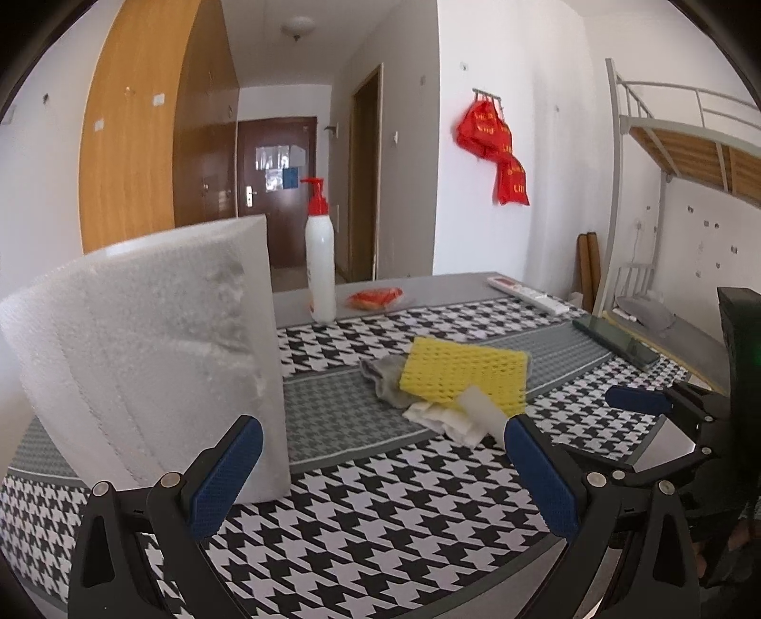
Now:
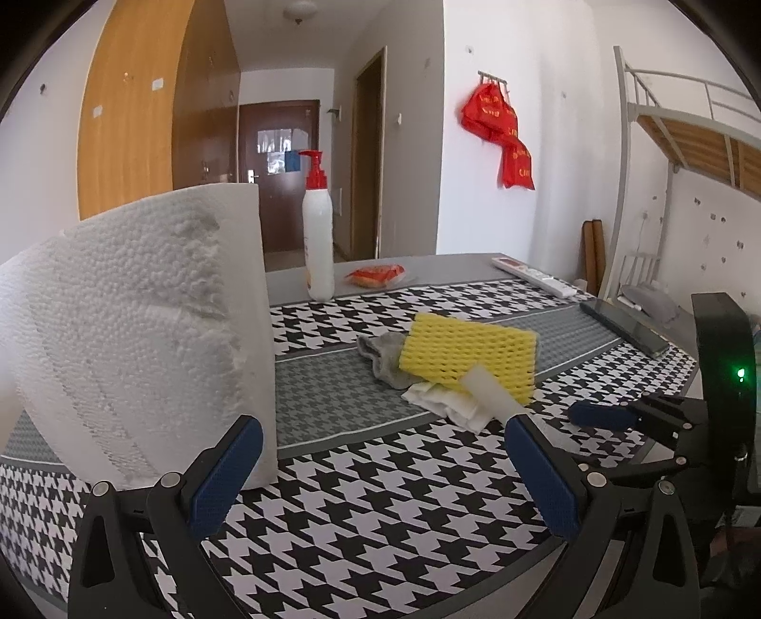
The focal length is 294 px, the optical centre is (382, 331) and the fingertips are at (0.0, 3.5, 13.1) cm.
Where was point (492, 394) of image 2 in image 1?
[486, 411]
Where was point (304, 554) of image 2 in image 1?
[317, 559]
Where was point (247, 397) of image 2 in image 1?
[266, 420]
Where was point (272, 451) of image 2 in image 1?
[284, 466]
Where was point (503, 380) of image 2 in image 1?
[496, 398]
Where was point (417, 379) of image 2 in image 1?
[417, 399]
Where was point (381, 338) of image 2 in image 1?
[382, 360]
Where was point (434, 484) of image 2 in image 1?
[433, 494]
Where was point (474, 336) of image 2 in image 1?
[469, 358]
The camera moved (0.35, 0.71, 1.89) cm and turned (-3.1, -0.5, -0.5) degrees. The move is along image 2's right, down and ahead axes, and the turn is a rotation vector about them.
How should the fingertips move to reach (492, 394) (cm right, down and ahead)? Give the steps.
Same point in image 1: (486, 411)
Lens distortion: small
With the camera's turn undone = (486, 411) rotated by (3.1, 0.5, 0.5) degrees = (487, 395)
Parallax in x = 487 - 492 = -5 px, too small to triangulate
Depth: about 20.0 cm
Right of the camera: about 8.0 cm
Down from the camera: about 4.6 cm
Offset = (right, down, depth) - fingertips = (8.0, 4.6, 20.0) - (0.0, 3.5, 13.1) = (8.0, 1.1, 6.9) cm
Between the fingers? no
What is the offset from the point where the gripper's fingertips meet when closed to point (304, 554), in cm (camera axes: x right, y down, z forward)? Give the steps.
Same point in image 1: (317, 559)
Lens distortion: too large to triangulate
Depth: about 11.5 cm
Right of the camera: about -4.1 cm
Down from the camera: about 11.5 cm
Offset = (right, down, depth) - fingertips = (-4.1, 11.5, 11.5) - (0.0, 3.5, 13.1) = (-4.1, 8.0, -1.6) cm
Between the fingers? no
